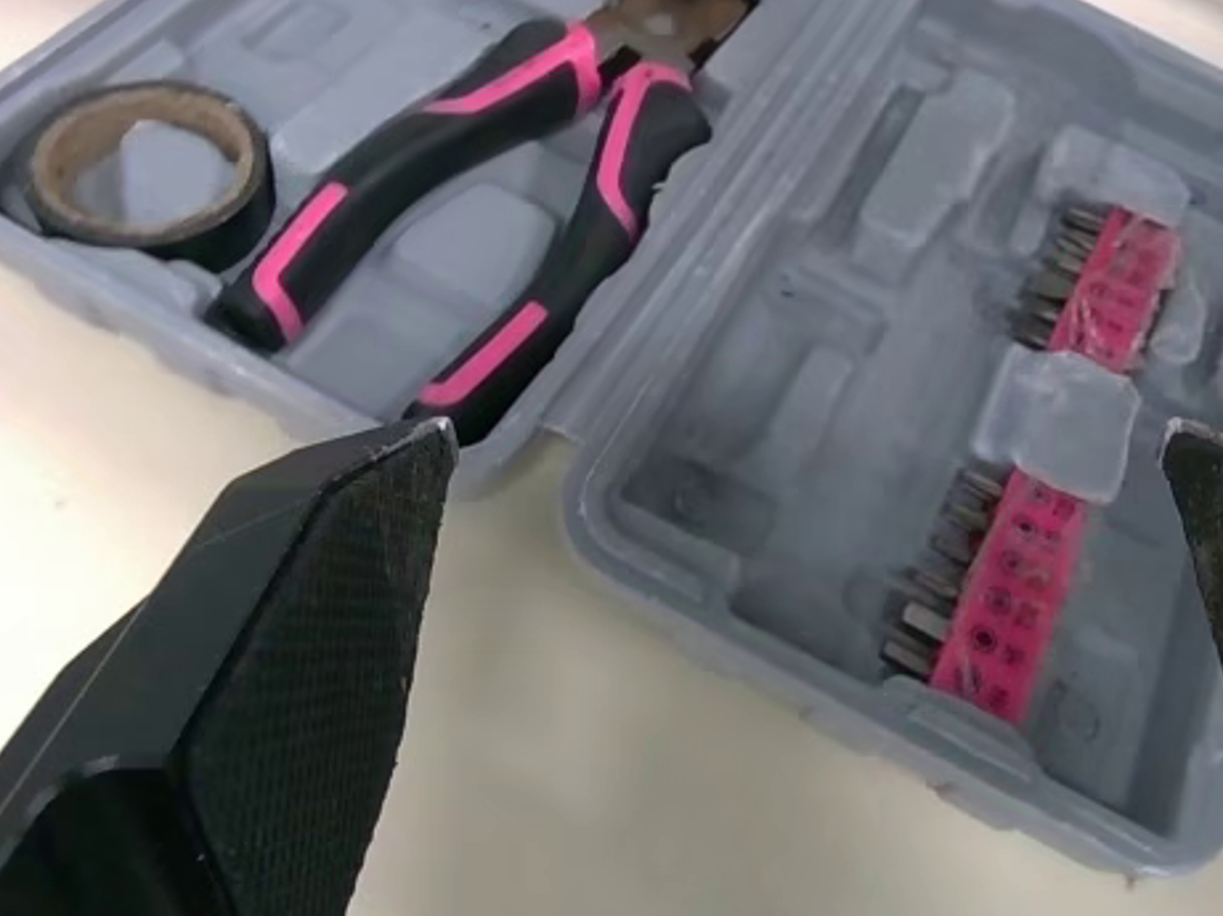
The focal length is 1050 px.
Question: How about the tape roll, does it exceed 30 millimeters across?
Answer: yes

